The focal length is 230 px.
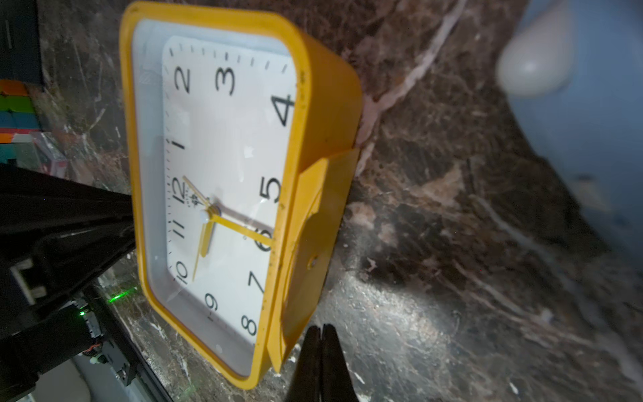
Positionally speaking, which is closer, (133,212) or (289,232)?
(289,232)

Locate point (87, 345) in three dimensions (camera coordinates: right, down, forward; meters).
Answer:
(-0.322, 0.180, 0.313)

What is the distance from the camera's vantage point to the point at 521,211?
0.077 meters

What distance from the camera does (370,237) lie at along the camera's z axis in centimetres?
10.5

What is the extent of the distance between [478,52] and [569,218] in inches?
2.27

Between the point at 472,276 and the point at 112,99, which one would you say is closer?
the point at 472,276

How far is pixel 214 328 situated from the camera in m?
0.130

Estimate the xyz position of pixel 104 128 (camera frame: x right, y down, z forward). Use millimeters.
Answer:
(-193, -66, 203)

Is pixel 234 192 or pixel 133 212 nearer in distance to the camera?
pixel 234 192

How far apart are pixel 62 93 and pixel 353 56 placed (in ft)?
1.027

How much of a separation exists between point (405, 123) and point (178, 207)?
0.120m

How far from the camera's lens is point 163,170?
0.121 meters

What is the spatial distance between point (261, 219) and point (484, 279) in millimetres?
91

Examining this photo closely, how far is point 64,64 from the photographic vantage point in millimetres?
212

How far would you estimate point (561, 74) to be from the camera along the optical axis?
0.121ft

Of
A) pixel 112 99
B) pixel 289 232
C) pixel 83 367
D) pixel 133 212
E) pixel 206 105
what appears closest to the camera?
pixel 289 232

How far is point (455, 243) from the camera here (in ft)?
0.292

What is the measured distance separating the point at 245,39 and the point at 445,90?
7.1 centimetres

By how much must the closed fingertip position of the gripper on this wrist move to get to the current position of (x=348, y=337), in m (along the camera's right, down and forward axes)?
(0.016, 0.017, 0.029)

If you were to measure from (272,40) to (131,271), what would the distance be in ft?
0.935

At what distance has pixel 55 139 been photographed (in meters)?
0.265

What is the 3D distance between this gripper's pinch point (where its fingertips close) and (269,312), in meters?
0.025

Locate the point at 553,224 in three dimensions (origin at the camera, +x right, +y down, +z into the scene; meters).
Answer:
(0.078, 0.005, 0.074)

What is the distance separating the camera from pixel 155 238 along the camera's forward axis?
13.2 centimetres

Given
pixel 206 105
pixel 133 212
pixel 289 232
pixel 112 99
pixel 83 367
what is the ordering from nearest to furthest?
pixel 289 232 < pixel 206 105 < pixel 133 212 < pixel 112 99 < pixel 83 367

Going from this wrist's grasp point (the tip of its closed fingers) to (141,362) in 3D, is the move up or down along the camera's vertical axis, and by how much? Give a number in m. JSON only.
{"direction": "down", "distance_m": 0.142}

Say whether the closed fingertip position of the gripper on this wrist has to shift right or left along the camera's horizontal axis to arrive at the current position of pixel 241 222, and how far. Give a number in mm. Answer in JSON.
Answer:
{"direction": "left", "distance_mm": 35}
